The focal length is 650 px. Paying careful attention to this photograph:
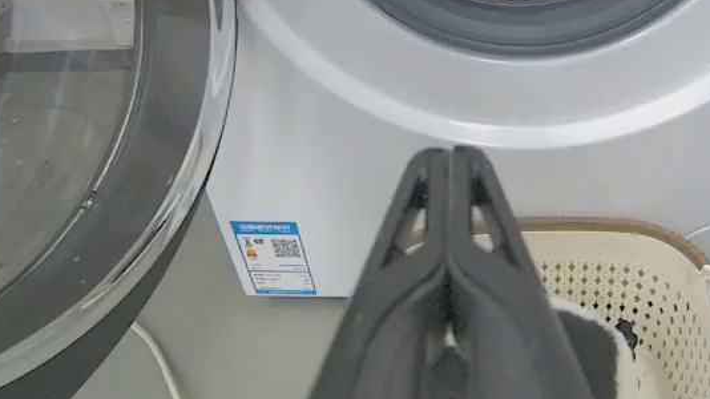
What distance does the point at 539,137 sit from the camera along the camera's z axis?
534 mm

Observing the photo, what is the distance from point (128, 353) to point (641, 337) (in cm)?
53.0

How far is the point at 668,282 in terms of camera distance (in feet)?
1.810

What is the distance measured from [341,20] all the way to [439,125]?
12.0 centimetres

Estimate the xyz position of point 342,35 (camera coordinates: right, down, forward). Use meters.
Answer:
(-0.011, -0.133, 0.522)

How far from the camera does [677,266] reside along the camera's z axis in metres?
0.537

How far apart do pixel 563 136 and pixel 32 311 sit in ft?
1.283

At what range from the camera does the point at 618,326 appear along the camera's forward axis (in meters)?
0.593

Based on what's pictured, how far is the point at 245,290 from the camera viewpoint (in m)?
0.793

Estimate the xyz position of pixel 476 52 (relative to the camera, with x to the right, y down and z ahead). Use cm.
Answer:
(9.7, -11.9, 51.0)

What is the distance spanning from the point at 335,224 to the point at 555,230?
0.209 meters

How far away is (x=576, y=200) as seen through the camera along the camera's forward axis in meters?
0.562

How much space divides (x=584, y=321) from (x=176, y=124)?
35.5 cm

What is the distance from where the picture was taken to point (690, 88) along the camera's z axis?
1.569 ft

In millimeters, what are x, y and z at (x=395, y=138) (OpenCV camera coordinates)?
(34, -52, 558)

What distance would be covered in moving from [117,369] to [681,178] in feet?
1.959

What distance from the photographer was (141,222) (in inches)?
13.61

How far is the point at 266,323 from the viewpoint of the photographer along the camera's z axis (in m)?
0.751
